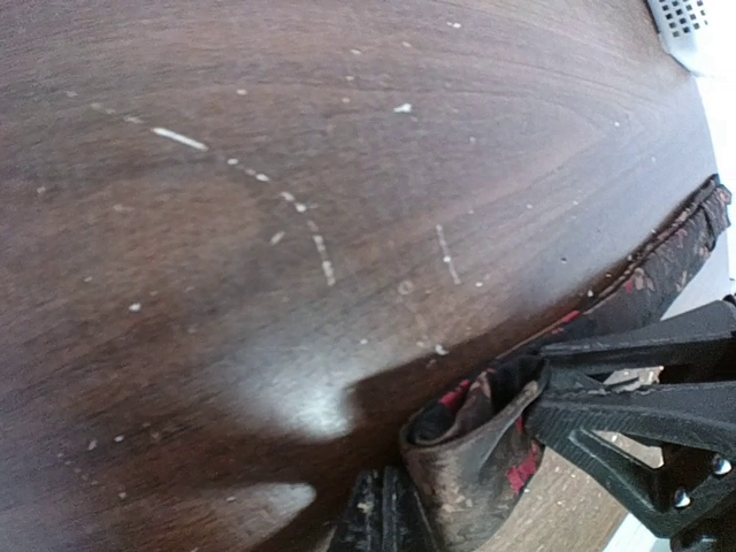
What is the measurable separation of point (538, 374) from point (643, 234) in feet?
0.513

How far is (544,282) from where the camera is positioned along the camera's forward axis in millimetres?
137

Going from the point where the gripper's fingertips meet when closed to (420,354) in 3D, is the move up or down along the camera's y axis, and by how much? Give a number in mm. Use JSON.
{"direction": "up", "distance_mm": 34}

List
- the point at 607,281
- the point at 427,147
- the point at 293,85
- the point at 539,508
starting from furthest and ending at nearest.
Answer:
the point at 607,281 → the point at 539,508 → the point at 427,147 → the point at 293,85

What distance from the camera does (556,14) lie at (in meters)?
0.153

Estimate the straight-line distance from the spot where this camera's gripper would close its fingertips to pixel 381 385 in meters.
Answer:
0.027

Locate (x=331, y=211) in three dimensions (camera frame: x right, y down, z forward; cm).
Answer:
(-1.1, -1.8, 9.1)

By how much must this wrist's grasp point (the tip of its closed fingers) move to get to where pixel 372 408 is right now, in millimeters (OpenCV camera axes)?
(-3, -21, 4)

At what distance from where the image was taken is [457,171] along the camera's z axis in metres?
0.112

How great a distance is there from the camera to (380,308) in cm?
9.8

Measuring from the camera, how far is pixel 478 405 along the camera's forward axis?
0.099m

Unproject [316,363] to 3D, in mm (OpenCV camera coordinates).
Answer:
(-15, 18, 89)

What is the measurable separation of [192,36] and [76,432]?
0.301 ft

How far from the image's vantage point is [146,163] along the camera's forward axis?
0.068 m

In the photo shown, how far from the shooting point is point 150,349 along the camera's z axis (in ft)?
0.227

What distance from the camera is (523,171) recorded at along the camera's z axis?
0.427 ft

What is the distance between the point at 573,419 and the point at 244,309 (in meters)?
0.093

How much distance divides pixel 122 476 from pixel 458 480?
0.077 m

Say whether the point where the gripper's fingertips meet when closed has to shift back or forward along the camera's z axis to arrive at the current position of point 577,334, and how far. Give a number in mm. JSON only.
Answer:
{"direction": "forward", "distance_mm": 43}

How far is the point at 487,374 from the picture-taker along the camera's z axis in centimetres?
10.9

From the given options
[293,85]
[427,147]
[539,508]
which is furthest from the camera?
[539,508]

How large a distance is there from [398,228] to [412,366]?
0.037 m

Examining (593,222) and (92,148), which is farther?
(593,222)

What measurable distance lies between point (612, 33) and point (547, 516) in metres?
0.300

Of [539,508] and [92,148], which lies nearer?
[92,148]

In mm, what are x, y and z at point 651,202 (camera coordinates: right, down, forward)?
(181, -56, 209)

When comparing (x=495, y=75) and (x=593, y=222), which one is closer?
(x=495, y=75)
